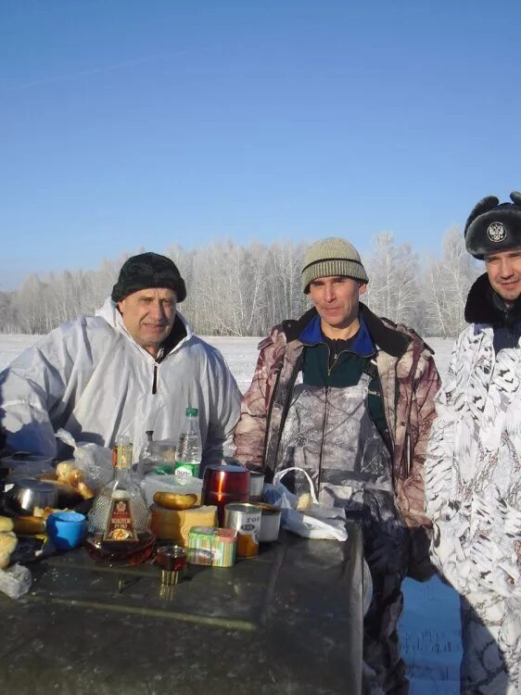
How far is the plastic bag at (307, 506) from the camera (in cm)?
262.1
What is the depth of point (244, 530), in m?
2.307
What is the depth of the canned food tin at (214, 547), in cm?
216.8
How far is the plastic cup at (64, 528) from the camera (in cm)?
224.0
